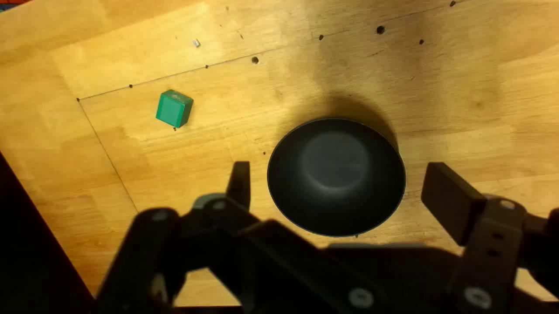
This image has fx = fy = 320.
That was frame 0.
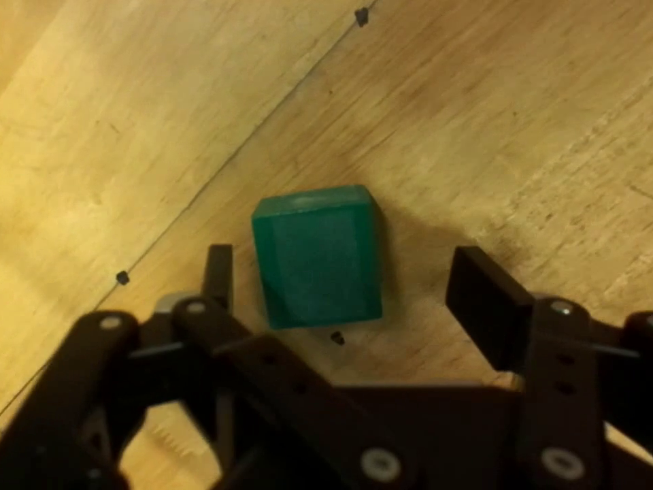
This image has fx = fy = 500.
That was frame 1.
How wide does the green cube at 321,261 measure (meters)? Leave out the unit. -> 0.036
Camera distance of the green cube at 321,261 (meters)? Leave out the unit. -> 0.146
